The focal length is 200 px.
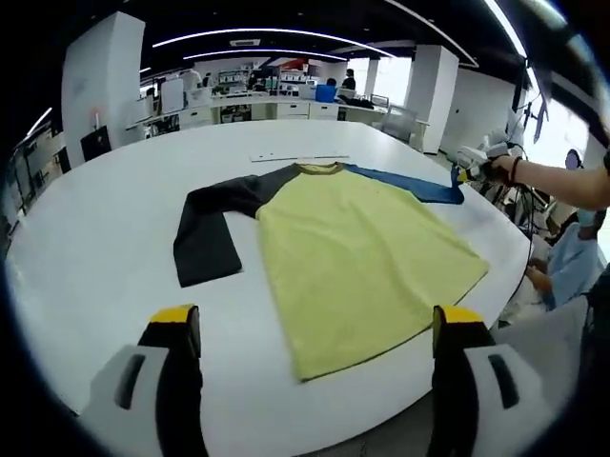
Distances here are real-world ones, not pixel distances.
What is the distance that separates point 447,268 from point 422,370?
176mm

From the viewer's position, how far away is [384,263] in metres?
0.27

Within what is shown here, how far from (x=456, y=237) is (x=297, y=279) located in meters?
0.32

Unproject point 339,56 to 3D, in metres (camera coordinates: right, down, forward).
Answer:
(0.903, -5.820, 5.188)

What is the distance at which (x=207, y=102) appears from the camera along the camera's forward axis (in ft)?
5.68

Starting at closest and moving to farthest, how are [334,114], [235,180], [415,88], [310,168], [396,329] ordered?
[396,329]
[235,180]
[310,168]
[334,114]
[415,88]

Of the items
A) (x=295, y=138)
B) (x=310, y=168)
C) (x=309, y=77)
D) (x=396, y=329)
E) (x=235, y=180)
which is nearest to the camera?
(x=396, y=329)

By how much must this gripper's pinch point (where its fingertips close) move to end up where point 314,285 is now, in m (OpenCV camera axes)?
(0.003, 0.023, 0.107)

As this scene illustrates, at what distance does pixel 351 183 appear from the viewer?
0.44 meters

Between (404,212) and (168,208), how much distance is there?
1.535 ft

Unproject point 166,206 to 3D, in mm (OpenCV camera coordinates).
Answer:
(-293, -34, 320)

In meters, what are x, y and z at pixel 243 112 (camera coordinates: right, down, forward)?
(-1.686, -2.652, 4.095)

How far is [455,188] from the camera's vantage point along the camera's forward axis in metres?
0.47

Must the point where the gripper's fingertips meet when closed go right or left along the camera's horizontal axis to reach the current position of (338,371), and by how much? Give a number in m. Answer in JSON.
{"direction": "right", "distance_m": 0.027}

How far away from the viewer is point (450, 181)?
1.904 ft

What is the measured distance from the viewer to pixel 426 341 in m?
0.18

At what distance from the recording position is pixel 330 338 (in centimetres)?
18.0

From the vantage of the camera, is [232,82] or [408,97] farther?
[232,82]

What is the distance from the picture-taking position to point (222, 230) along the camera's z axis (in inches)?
11.22

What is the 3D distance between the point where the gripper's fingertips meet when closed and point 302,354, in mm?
87

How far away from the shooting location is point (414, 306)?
8.46 inches

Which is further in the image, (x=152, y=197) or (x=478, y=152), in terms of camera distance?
(x=478, y=152)

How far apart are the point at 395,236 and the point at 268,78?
624.3 centimetres

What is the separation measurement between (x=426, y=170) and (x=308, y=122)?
657mm

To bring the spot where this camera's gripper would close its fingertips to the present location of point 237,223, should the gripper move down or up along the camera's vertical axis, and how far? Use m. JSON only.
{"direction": "up", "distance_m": 0.051}

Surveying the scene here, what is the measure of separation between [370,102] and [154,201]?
3.10 m
